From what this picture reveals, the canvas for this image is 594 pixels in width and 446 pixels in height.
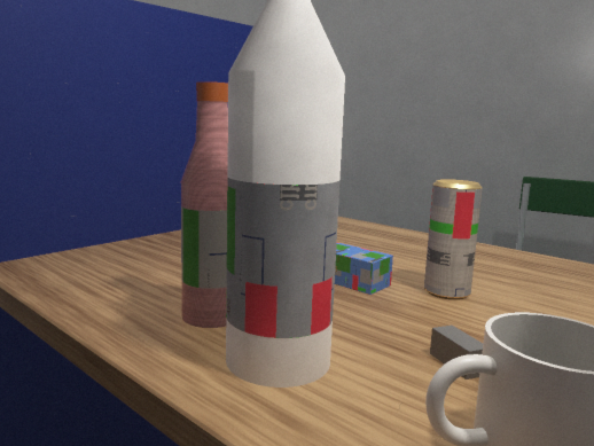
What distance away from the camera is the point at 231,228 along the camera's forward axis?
14.60 inches

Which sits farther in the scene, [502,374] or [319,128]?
[319,128]

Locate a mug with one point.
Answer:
(545, 401)

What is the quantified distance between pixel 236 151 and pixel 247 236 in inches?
2.45

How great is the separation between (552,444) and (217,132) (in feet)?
1.114

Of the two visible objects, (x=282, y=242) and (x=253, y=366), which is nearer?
(x=282, y=242)

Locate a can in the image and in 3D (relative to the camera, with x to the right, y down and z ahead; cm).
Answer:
[452,239], at (17.3, 1.8, 55.7)

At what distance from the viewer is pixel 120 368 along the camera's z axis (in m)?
0.390

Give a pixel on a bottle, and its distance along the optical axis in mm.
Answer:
(205,212), 446 mm

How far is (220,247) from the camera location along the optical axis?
17.97 inches

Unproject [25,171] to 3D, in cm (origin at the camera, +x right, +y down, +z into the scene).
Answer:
(-36.8, -7.0, 64.4)

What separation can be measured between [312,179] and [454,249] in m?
0.276

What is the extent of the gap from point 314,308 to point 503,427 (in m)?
0.144

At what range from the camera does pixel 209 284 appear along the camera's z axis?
0.461 meters

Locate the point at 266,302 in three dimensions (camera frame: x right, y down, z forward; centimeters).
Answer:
(-2.3, 5.8, 36.0)

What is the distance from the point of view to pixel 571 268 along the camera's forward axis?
2.362ft

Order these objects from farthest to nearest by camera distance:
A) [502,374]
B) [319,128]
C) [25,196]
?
[25,196] > [319,128] > [502,374]

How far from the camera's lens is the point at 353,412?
348 mm

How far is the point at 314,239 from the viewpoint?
14.07 inches

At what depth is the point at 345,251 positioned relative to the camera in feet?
2.007
